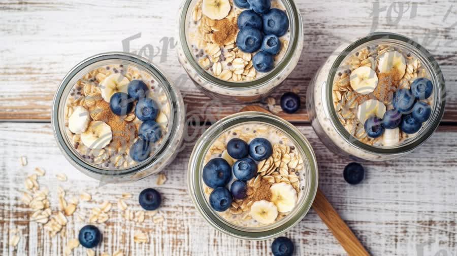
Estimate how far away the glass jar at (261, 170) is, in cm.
63.6
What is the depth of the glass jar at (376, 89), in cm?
63.3
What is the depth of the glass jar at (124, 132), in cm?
64.0
